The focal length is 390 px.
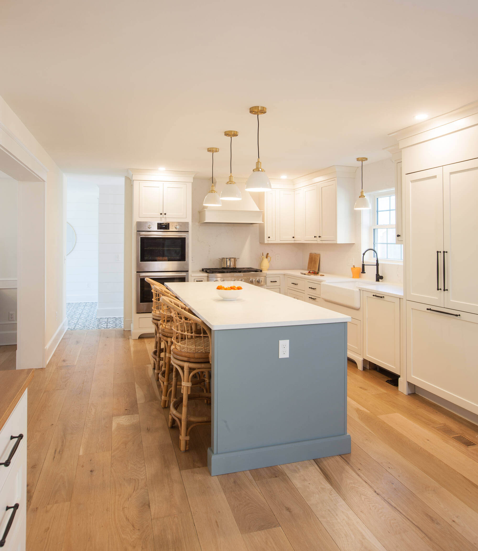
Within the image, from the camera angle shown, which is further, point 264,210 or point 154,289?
point 264,210

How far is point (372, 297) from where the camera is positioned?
3984 millimetres

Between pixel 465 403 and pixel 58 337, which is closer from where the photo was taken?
pixel 465 403

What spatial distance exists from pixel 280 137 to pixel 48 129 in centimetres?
215

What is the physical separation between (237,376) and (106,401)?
63.3 inches

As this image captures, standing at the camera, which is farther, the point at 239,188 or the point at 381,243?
the point at 239,188

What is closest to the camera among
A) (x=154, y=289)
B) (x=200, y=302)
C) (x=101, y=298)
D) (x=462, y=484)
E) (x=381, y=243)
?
(x=462, y=484)

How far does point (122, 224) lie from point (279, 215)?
316cm

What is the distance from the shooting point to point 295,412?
2402 millimetres

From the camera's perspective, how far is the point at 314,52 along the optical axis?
211cm

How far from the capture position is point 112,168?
5.48 m

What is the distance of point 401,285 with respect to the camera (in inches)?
175

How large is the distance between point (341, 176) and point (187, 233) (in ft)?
7.51

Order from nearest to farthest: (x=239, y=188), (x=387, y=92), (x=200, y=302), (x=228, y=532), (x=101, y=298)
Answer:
1. (x=228, y=532)
2. (x=387, y=92)
3. (x=200, y=302)
4. (x=239, y=188)
5. (x=101, y=298)

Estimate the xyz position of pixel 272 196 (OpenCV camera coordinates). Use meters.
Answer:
(0.54, -1.25, 6.15)

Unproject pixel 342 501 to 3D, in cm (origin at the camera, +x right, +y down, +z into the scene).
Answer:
(53, 117, 200)

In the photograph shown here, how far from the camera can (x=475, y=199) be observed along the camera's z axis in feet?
9.25

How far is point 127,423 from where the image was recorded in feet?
9.50

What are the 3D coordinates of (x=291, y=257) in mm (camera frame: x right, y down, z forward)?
(909, -320, 6750)

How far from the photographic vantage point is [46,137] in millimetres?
3842

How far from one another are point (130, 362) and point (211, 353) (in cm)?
250

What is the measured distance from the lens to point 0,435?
3.33 ft

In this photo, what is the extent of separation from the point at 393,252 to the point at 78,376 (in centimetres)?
383
